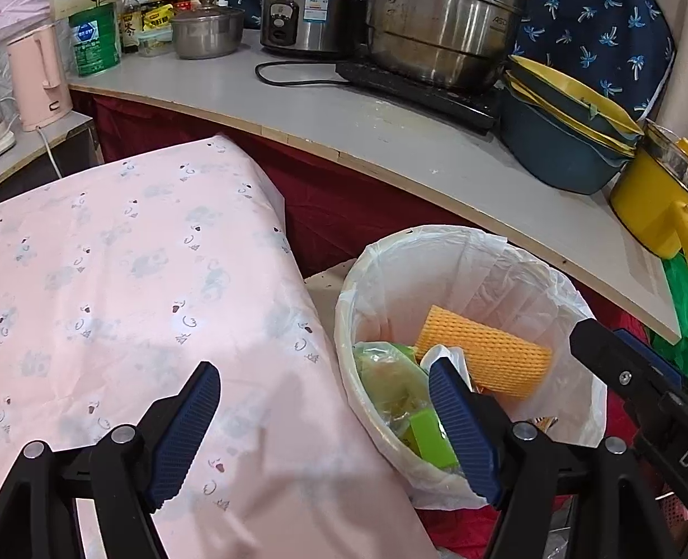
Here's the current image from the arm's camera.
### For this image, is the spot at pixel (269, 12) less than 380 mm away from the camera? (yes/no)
No

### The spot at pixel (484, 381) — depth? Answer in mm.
313 mm

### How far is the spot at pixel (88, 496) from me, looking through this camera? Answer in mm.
55 mm

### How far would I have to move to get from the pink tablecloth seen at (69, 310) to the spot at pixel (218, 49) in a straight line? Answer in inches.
26.8 in

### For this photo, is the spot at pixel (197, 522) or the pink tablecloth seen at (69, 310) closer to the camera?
The spot at pixel (197, 522)

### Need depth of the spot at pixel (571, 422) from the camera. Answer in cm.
22.9 cm

